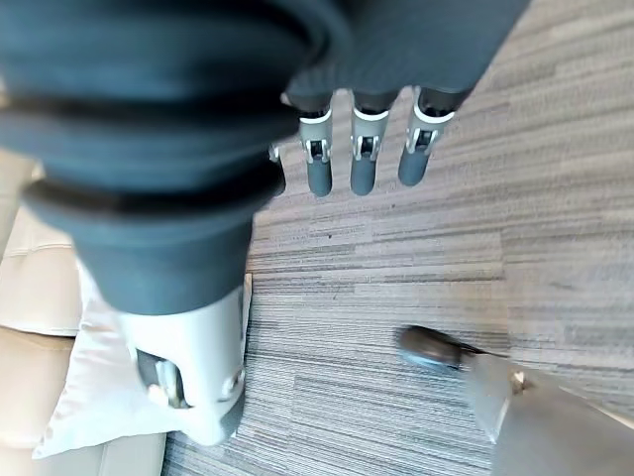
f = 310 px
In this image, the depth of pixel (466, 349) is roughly 23.5 in.
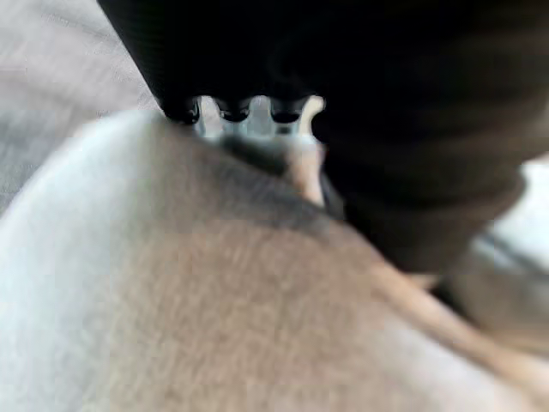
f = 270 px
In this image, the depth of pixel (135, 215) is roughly 2.7 in.
